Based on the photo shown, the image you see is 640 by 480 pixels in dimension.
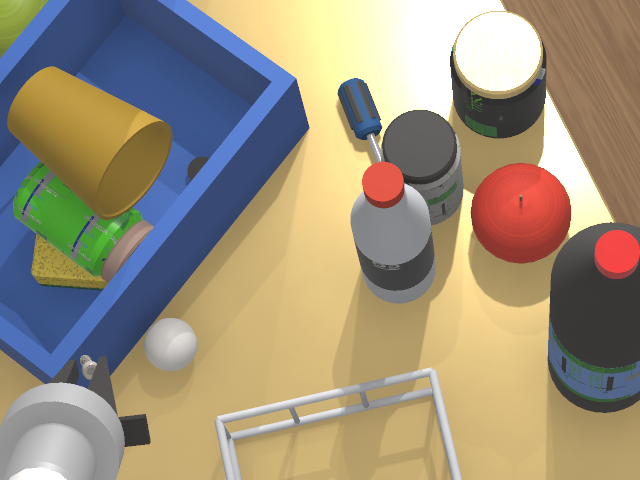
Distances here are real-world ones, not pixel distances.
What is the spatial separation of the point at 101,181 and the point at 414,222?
240 mm

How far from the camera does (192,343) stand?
6.239ft

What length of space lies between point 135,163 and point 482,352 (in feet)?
1.034

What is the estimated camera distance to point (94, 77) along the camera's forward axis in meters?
2.002

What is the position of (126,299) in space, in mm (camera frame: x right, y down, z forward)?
(-149, 46, 1843)

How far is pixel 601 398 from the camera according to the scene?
6.039ft

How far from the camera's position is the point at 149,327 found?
6.367ft

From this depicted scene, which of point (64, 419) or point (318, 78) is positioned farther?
point (318, 78)

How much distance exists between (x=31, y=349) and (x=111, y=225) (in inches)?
4.71

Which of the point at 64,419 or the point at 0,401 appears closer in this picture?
the point at 64,419

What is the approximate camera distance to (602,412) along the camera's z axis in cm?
188.9

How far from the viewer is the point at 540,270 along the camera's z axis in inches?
75.86

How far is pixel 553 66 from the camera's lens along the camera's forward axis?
274.8 centimetres

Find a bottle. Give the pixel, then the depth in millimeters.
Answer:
(393, 236), 1776 millimeters

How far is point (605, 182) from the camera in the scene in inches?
106.45

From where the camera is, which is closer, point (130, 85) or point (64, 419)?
point (64, 419)

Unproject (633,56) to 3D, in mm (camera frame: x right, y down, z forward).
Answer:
(360, -211, 2743)

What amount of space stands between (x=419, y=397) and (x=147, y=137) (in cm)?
29.8
